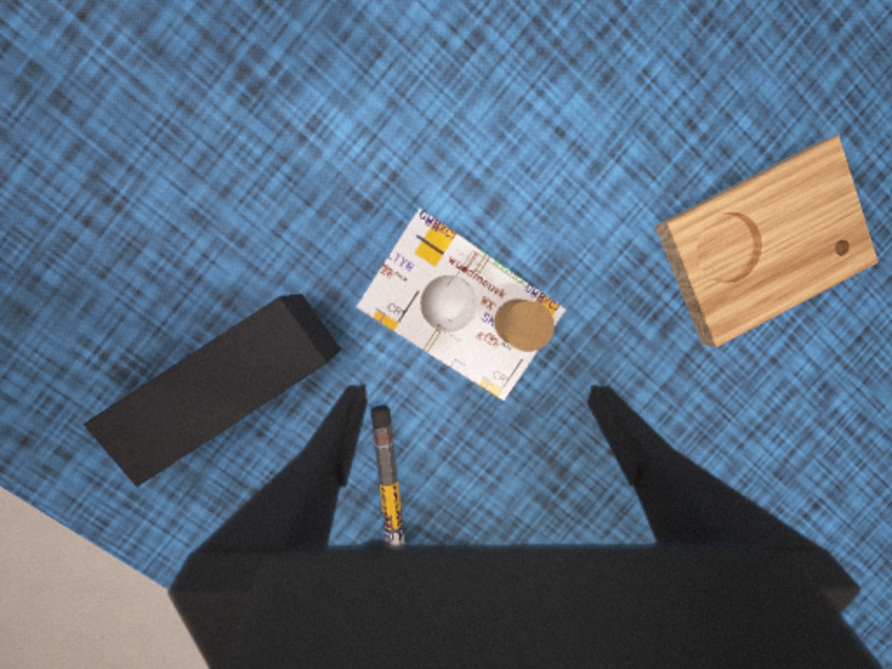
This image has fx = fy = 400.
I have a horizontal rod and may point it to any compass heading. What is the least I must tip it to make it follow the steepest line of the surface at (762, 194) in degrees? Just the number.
0

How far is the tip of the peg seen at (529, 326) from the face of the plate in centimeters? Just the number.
1.8

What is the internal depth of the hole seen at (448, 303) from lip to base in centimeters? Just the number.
1.1

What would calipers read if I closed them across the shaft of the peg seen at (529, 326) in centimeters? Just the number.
2.0

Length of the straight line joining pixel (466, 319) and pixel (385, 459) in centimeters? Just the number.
7.8

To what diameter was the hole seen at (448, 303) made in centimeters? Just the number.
2.4

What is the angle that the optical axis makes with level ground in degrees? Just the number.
81

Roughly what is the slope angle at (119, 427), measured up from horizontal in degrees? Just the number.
0

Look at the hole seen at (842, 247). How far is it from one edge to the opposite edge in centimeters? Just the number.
0.8

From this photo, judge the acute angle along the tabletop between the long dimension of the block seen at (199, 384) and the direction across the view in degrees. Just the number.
33

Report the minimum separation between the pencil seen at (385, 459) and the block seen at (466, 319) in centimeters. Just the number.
3.6

